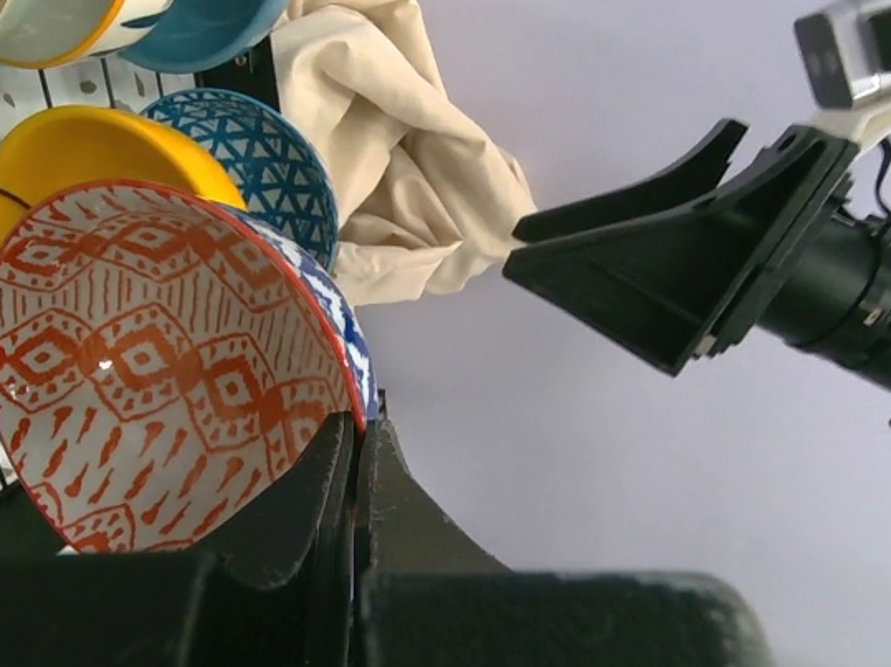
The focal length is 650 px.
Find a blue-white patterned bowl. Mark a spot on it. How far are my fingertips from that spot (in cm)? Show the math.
Where the fingertips would meet: pixel (360, 432), depth ≈ 14.8 cm
Blue-white patterned bowl: pixel (273, 164), depth ≈ 29.3 cm
Ahead = object depth - fingertip depth = 29.3 - 14.8 = 14.5 cm
Right of the fingertips ≈ -4.7 cm
Down from the fingertips ≈ -9.8 cm
Total distance = √(ahead² + right² + down²) = √(14.5² + (-4.7)² + (-9.8)²) = 18.1 cm
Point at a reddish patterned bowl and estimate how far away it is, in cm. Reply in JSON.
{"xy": [162, 362], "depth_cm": 17.7}
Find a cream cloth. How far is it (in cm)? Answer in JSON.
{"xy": [430, 197], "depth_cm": 47.5}
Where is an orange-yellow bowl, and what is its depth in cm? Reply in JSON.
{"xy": [66, 146], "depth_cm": 23.2}
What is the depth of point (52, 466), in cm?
17.3
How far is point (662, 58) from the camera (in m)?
0.50
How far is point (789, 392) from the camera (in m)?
0.54
